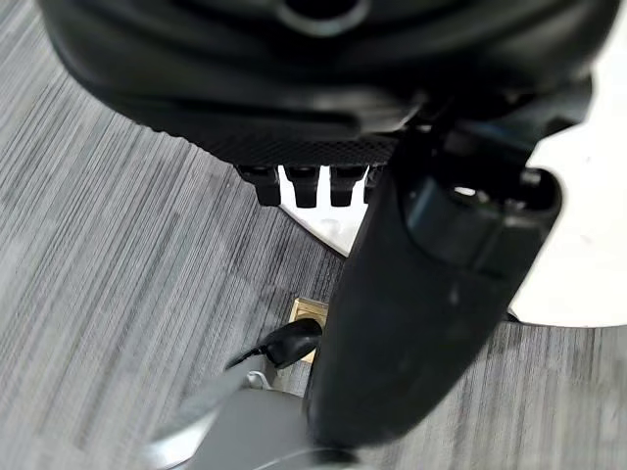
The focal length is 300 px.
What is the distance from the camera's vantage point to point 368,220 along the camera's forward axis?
0.233ft

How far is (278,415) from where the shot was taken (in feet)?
0.67

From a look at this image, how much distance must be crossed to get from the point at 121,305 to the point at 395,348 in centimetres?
68.0

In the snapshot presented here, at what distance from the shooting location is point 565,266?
0.852ft

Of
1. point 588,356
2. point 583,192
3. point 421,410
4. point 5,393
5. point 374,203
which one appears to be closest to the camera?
point 374,203

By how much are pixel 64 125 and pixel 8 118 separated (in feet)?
0.41

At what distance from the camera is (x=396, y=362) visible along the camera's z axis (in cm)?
7.3

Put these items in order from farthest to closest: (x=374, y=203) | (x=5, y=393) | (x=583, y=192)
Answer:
1. (x=5, y=393)
2. (x=583, y=192)
3. (x=374, y=203)

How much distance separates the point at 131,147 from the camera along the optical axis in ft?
2.17

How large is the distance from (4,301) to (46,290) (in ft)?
0.26

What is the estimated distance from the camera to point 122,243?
0.62 meters

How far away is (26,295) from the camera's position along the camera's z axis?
1.882 feet

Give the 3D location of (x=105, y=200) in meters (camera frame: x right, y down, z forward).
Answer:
(-0.470, -0.099, 0.629)

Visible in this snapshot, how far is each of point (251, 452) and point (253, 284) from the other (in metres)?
0.46

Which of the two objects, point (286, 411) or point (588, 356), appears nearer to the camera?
point (286, 411)

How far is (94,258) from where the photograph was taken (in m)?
0.60

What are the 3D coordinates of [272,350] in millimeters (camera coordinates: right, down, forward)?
(-104, 196, 565)

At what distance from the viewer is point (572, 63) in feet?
0.15

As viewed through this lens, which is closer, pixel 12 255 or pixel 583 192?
pixel 583 192

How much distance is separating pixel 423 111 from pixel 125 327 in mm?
699

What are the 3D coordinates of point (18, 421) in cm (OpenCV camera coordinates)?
(-56.8, 32.1, 52.9)

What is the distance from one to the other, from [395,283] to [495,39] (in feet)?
0.15

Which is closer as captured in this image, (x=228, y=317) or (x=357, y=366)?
(x=357, y=366)
